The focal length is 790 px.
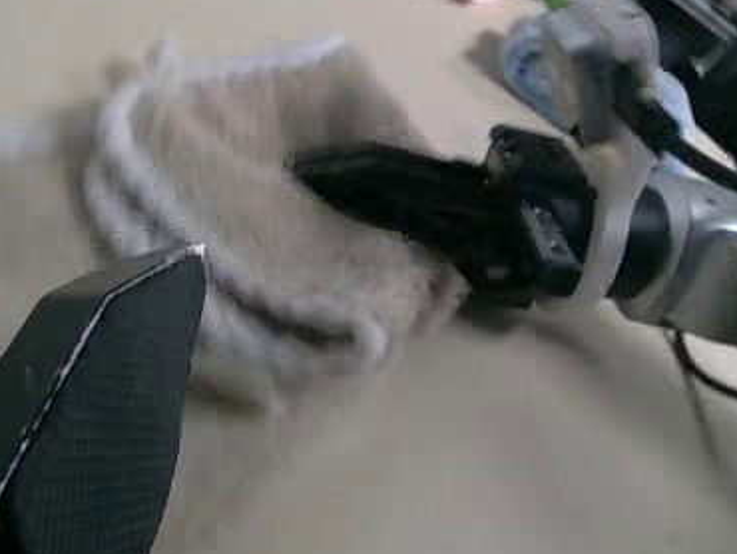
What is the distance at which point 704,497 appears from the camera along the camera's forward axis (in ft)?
0.969

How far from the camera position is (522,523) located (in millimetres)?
231

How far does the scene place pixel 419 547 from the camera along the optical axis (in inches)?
7.95

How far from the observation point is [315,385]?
0.697 feet

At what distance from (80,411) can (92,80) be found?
21.4 cm

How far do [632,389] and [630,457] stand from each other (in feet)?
0.141

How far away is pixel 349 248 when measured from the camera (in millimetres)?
255

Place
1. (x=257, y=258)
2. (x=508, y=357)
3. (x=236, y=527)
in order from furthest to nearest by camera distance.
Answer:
(x=508, y=357) > (x=257, y=258) > (x=236, y=527)

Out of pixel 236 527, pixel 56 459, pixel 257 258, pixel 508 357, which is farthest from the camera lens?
pixel 508 357

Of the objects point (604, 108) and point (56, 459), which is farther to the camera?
point (604, 108)

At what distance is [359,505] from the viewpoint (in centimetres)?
20.1

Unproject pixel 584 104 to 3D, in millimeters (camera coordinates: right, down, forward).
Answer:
(76, -61, 270)

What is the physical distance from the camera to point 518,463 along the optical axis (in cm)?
24.9

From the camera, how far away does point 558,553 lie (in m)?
0.230

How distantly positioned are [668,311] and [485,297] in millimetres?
69

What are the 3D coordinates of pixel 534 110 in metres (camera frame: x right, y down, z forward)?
(0.113, -0.113, 0.520)

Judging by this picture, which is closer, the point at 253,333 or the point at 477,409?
the point at 253,333

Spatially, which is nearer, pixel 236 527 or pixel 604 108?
pixel 236 527

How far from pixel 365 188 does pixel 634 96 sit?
0.097m

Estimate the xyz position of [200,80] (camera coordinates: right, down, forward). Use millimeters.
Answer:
(-56, -65, 259)

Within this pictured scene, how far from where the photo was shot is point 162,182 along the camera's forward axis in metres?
0.225

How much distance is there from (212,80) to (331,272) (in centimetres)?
7.9

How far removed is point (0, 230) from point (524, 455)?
165 mm
